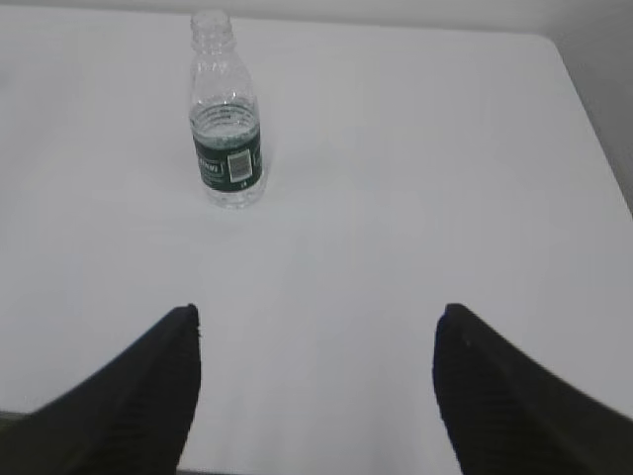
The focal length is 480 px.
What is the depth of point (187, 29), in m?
0.68
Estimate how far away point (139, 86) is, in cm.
58.6
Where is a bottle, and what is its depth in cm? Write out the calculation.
Position in the image: (223, 104)
Endpoints: (188, 112), (257, 105)
Size in pixels = sqrt((257 - 188)^2 + (112 - 105)^2) = 69 px
True size: about 5.6 cm
Distance from the camera = focal length * true size / size in pixels = 480 * 5.6 / 69 = 39.0 cm
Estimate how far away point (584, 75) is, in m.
0.76
